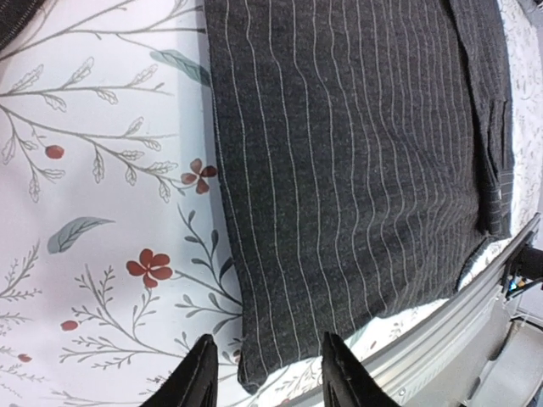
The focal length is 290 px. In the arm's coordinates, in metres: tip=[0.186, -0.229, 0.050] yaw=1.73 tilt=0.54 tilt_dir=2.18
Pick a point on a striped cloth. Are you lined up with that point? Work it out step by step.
Striped cloth: at (362, 110)
Going straight down, the gripper lands at: (222, 287)
Offset right in the picture ≈ 0.079 m
Offset up in the picture ≈ 0.086 m
Picture right, in the arm's axes = (cos(yaw), sin(yaw)) = (cos(1.73), sin(1.73)) = (-0.159, 0.987)
Picture up, in the arm's axes = (-sin(yaw), cos(yaw)) = (-0.987, -0.159)
Move = offset right · picture right + offset up · picture up = 0.079 · (-0.159, 0.987) + 0.086 · (-0.987, -0.159) = (-0.097, 0.064) m
New position = tip + move = (0.186, -0.229) + (-0.097, 0.064) = (0.089, -0.165) m
Length of the move = √((-0.097)² + 0.064²) = 0.116 m
Lined up (within 0.02 m)? 0.116 ≥ 0.02, so no
